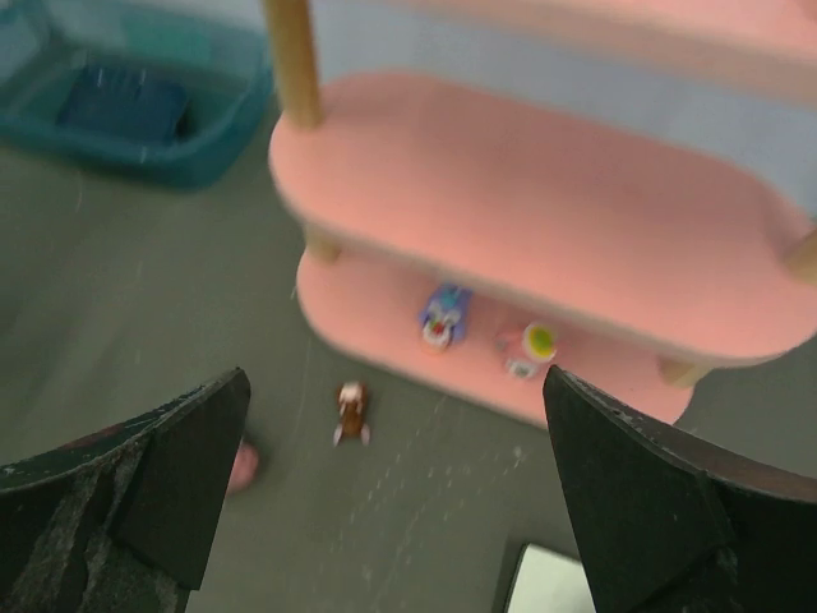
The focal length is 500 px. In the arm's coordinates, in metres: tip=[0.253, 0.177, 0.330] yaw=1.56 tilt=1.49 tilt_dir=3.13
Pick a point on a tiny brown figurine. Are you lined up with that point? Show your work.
Tiny brown figurine: at (351, 411)
Spot straight below the gripper: (390, 557)
Error right in the picture ≈ -0.037 m
Error up in the picture ≈ 0.113 m
Picture right, in the arm's axes = (cos(yaw), sin(yaw)) = (cos(1.56), sin(1.56)) = (0.011, 1.000)
Picture up, in the arm's axes = (-sin(yaw), cos(yaw)) = (-1.000, 0.011)
Move = error right × picture right + error up × picture up = -0.037 × (0.011, 1.000) + 0.113 × (-1.000, 0.011) = (-0.113, -0.036) m
New position = tip + move = (0.253, 0.177) + (-0.113, -0.036) = (0.140, 0.141) m
Length of the move = √((-0.113)² + (-0.036)²) = 0.119 m
Lined up (within 0.02 m)? 0.119 ≥ 0.02, so no
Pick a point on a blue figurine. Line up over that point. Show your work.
Blue figurine: at (441, 318)
Spot straight below the gripper: (390, 557)
Error right in the picture ≈ 0.040 m
Error up in the picture ≈ 0.180 m
Picture right, in the arm's axes = (cos(yaw), sin(yaw)) = (cos(1.56), sin(1.56)) = (0.011, 1.000)
Picture up, in the arm's axes = (-sin(yaw), cos(yaw)) = (-1.000, 0.011)
Move = error right × picture right + error up × picture up = 0.040 × (0.011, 1.000) + 0.180 × (-1.000, 0.011) = (-0.180, 0.042) m
New position = tip + move = (0.253, 0.177) + (-0.180, 0.042) = (0.073, 0.219) m
Length of the move = √((-0.180)² + 0.042²) = 0.185 m
Lined up before moving (within 0.02 m)? 0.185 ≥ 0.02, so no
